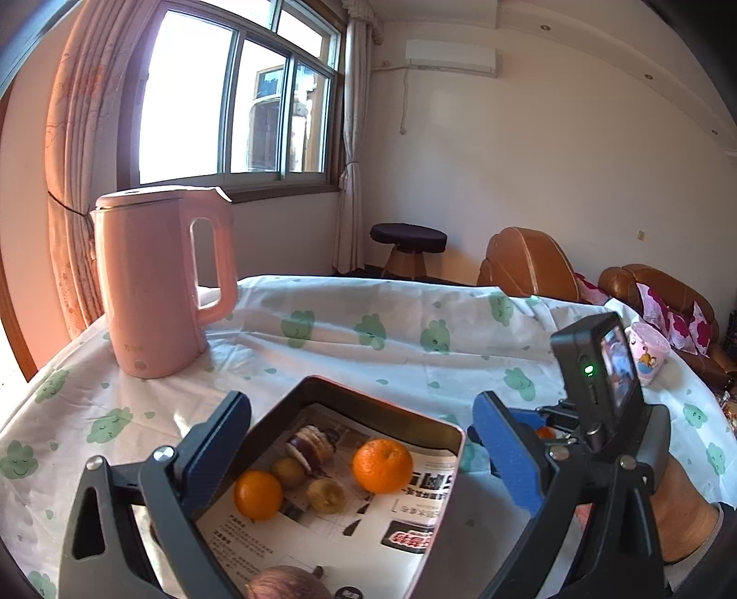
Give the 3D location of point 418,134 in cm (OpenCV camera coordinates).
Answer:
(50.9, -157.9, 205.5)

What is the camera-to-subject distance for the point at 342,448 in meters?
0.229

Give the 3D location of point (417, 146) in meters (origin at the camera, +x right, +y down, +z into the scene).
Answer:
(0.498, -1.475, 2.106)

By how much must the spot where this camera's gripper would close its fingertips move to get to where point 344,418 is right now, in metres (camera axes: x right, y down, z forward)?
(-0.015, 0.064, 0.127)

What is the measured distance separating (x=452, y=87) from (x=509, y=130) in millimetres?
624

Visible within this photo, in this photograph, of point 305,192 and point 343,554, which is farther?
point 305,192

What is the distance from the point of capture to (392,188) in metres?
2.333

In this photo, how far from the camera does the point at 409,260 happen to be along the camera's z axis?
209.4cm

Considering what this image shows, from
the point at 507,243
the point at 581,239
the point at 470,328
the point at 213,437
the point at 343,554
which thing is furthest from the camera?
the point at 581,239

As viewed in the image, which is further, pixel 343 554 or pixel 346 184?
pixel 346 184

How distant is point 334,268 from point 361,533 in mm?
2362

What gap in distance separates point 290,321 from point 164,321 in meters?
0.166

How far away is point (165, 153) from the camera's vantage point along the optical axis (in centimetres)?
82.5

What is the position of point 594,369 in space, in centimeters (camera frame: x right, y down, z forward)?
(12.6, 2.9, 11.1)

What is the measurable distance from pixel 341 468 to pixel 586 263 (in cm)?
278.0

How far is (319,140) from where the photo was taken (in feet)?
6.270

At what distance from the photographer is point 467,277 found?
2.432 m

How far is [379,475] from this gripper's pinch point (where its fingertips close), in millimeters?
95

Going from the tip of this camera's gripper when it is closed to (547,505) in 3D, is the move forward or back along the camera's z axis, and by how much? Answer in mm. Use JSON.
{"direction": "back", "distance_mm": 86}

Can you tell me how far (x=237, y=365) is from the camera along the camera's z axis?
31.5 cm

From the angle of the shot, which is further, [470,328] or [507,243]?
[507,243]

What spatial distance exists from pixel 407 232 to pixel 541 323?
177.8cm

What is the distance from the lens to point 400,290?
40.7 cm

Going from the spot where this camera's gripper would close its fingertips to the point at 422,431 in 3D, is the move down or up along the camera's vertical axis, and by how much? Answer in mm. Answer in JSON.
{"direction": "down", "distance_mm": 64}

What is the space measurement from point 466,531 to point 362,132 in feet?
8.166

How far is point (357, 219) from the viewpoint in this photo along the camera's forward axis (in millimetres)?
2276

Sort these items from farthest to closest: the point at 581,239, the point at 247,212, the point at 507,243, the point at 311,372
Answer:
the point at 581,239, the point at 507,243, the point at 247,212, the point at 311,372
